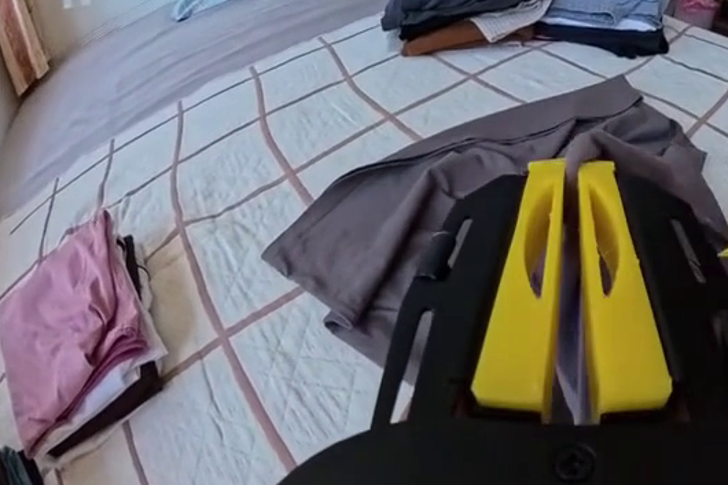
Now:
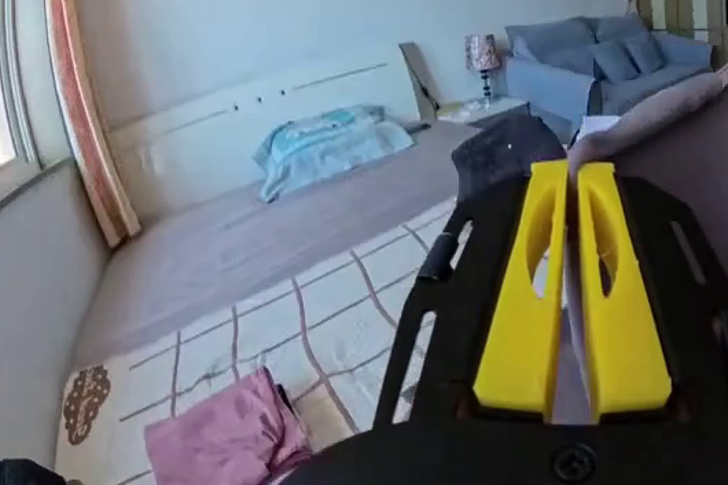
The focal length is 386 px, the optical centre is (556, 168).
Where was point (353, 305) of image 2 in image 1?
[236, 131]
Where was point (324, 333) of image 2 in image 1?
[196, 166]
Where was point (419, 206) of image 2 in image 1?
[344, 19]
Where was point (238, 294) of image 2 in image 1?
[120, 126]
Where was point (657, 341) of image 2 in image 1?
on the gripper
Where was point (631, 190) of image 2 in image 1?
on the gripper
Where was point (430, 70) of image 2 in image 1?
out of view
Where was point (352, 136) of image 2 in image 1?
out of view
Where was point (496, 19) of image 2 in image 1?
out of view
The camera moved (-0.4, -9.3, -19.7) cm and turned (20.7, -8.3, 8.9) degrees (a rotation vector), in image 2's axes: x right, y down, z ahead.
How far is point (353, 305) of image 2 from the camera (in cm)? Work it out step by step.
Same point in image 1: (236, 131)
Lens distortion: too large to triangulate
Depth by eye: about 78.5 cm
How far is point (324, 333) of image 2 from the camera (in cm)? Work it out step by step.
Same point in image 1: (196, 166)
Lens distortion: too large to triangulate
Depth by eye: about 70.0 cm
